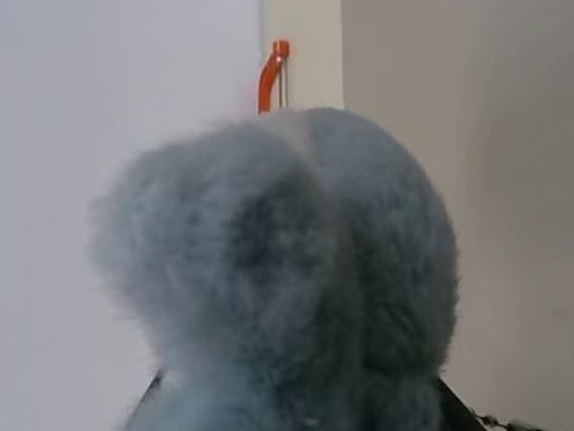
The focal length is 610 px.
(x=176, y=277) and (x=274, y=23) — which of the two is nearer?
(x=176, y=277)

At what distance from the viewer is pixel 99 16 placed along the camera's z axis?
57.0 centimetres

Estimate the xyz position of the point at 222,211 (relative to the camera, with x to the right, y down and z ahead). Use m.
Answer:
(-0.006, 0.000, 0.056)

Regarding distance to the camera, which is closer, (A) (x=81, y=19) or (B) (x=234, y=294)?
(B) (x=234, y=294)

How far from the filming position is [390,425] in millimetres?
64

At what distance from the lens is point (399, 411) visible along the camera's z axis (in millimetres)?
65

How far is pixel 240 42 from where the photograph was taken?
0.621 m

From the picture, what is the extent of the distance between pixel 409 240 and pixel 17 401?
21.54 inches

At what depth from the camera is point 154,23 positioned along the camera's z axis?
59.0cm

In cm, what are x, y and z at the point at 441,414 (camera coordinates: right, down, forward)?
(1.8, 2.3, 7.0)

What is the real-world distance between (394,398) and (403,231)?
0.061 feet

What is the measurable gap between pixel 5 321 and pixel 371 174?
0.532 m

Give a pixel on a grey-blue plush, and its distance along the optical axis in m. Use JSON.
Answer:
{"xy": [278, 349], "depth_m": 0.057}

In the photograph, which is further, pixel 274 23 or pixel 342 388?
pixel 274 23

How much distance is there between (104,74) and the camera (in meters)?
0.569

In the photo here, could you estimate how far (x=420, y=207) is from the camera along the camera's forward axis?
0.073 m

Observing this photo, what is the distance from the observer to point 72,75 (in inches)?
21.95
